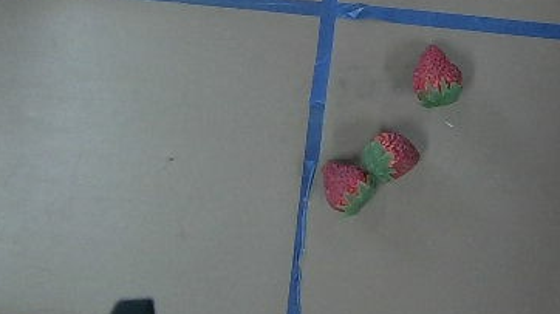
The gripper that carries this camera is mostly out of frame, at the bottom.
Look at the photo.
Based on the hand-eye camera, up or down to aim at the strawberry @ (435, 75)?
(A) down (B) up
B
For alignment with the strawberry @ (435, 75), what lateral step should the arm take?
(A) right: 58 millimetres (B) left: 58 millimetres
A
